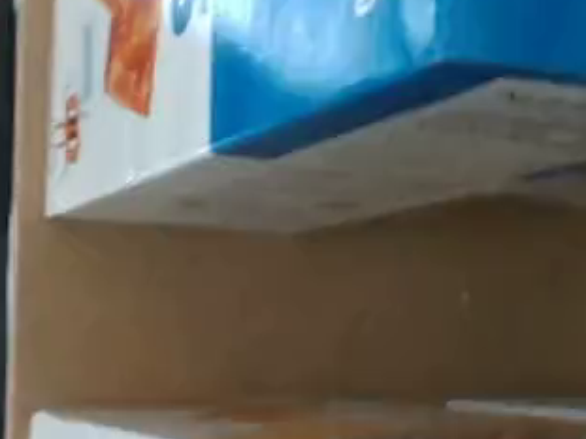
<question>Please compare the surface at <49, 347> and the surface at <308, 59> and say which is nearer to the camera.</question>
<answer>surface at <308, 59></answer>
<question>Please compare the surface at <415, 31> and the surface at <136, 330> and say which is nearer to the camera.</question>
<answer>surface at <415, 31></answer>
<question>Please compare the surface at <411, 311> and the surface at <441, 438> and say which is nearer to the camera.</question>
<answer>surface at <441, 438></answer>
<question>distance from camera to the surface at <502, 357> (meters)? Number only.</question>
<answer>0.381</answer>
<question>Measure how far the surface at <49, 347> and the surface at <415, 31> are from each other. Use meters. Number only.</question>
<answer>0.209</answer>
